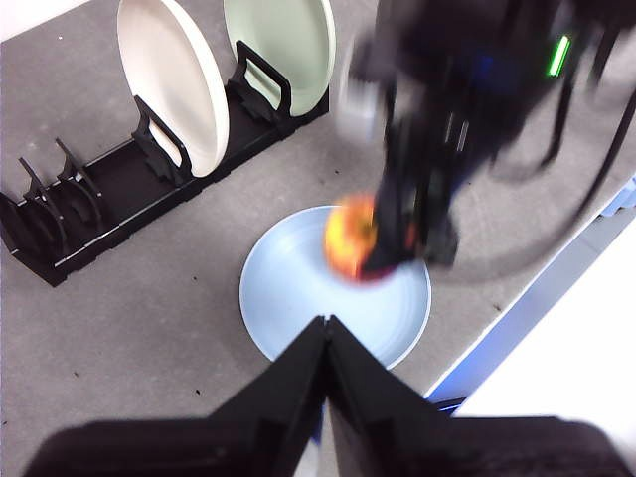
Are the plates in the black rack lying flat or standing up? Standing up
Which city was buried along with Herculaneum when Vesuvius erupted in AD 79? Pompeii was buried in that eruption.
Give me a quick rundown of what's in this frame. A dark robotic hand holds a red and yellow fruit over a pale blue plate on a grey speckled surface, next to a black rack with two plates standing in it.
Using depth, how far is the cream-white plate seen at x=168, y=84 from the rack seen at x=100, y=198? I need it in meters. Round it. 0.15
